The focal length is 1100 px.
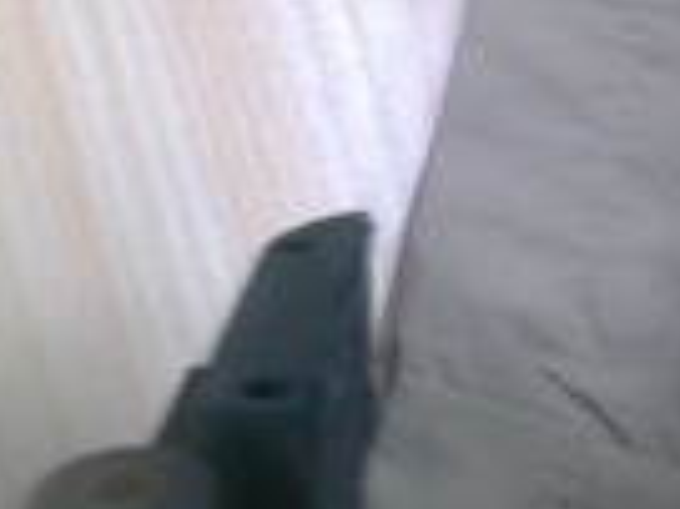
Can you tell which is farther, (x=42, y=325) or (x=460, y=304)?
(x=42, y=325)

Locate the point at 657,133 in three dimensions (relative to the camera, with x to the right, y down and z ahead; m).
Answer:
(0.035, -0.013, 0.118)

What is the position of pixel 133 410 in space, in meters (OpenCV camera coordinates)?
(-0.022, 0.017, 0.122)

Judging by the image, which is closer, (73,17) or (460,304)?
(460,304)

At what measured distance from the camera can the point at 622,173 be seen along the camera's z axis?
115 mm

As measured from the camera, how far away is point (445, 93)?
0.121m

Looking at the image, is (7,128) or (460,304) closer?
(460,304)

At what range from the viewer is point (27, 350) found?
0.416ft

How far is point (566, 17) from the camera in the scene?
0.127 metres

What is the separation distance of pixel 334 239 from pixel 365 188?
0.065ft

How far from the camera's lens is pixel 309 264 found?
0.300 ft

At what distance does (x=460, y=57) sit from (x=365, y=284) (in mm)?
42

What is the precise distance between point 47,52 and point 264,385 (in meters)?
0.082

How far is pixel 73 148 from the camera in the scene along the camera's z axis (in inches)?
5.38

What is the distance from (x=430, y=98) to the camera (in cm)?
12.1

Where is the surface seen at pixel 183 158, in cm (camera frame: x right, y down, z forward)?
(-1.8, -1.2, 13.4)

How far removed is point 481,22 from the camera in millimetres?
127

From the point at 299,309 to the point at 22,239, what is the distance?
0.059m

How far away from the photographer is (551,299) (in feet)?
0.349

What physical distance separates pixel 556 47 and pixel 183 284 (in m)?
0.051
